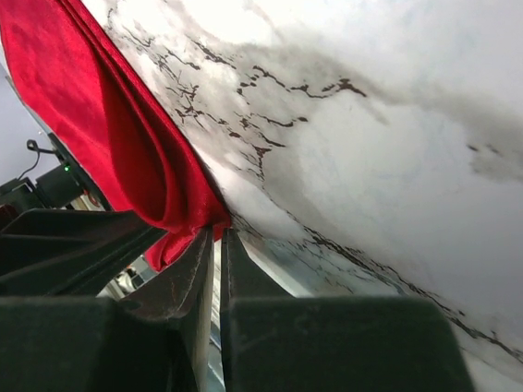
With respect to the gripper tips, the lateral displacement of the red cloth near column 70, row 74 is 3 inches to the left.
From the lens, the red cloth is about 8 inches away.
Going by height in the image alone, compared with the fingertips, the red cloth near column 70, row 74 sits higher.
